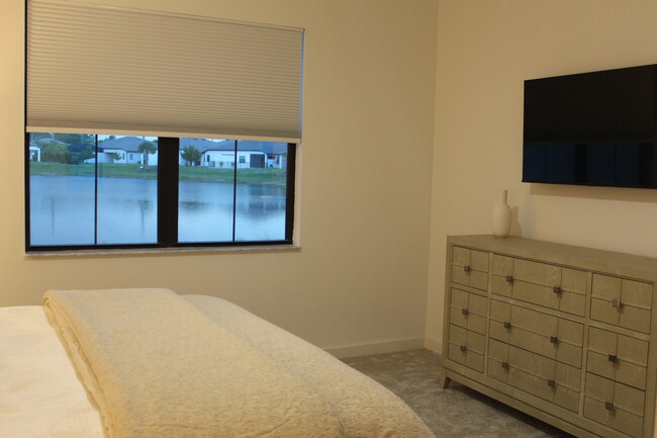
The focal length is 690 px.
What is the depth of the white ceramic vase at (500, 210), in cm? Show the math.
Opposite edges: (504, 189), (501, 237)
Real span ≈ 29.1 cm
Span in the image = √((504 - 501)² + (237 - 189)²) = 48 px
Distance from the camera = focal length · real span / span in the image = 690 · 29.1 / 48 = 418.3 cm
